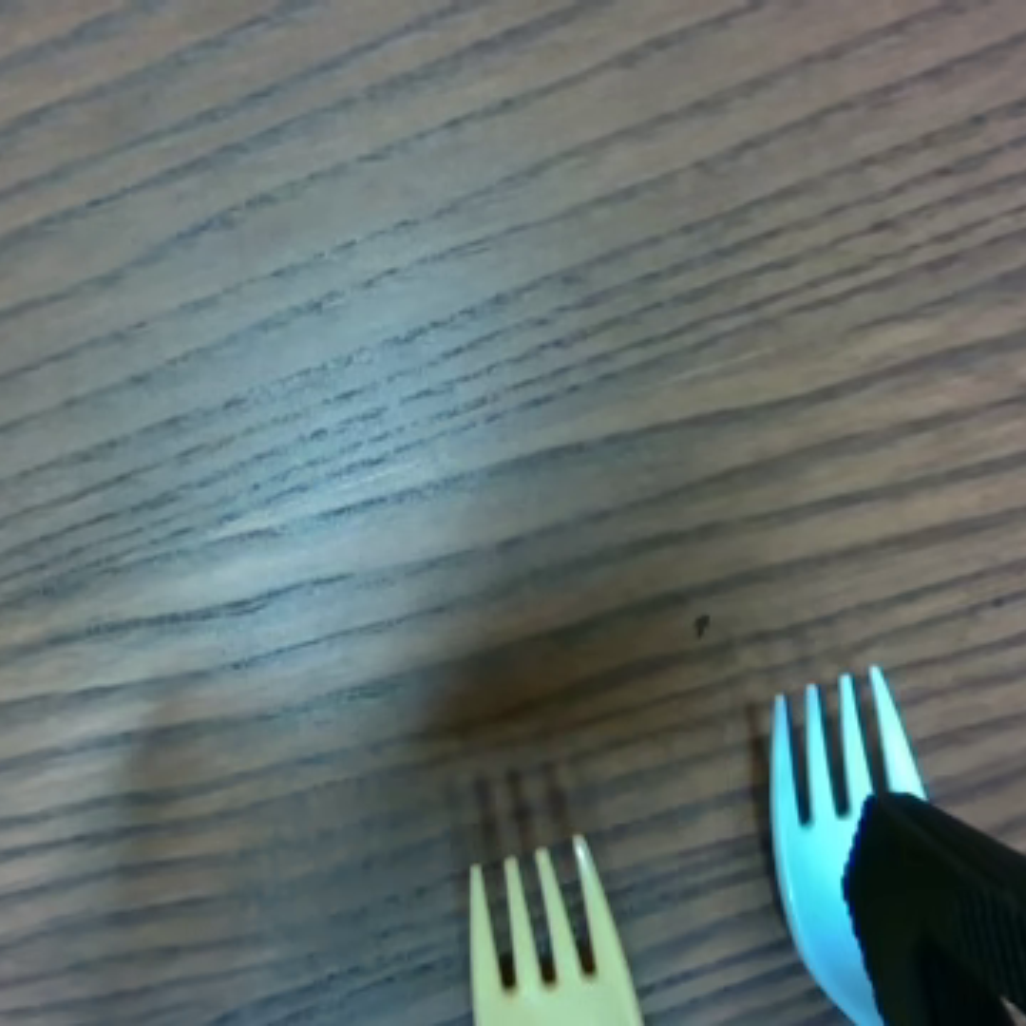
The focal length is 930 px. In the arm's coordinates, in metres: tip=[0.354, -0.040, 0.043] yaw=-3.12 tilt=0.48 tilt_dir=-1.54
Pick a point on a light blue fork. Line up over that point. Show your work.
Light blue fork: at (830, 813)
Spot straight below the gripper: (398, 745)
Offset right in the image ~ 0.066 m
Offset up in the image ~ -0.008 m
Image right, in the arm's axes = (cos(yaw), sin(yaw)) = (cos(-3.12), sin(-3.12)) = (-1.000, -0.022)
Image up, in the arm's axes = (-sin(yaw), cos(yaw)) = (0.022, -1.000)
Move = offset right * image right + offset up * image up = 0.066 * (-1.000, -0.022) + (-0.008) * (0.022, -1.000) = (-0.066, 0.007) m
New position = tip + move = (0.354, -0.040) + (-0.066, 0.007) = (0.288, -0.033) m
Distance to move = sqrt((-0.066)**2 + 0.007**2) = 0.066 m
Lined up already (within 0.02 m)? 0.066 >= 0.02, so no
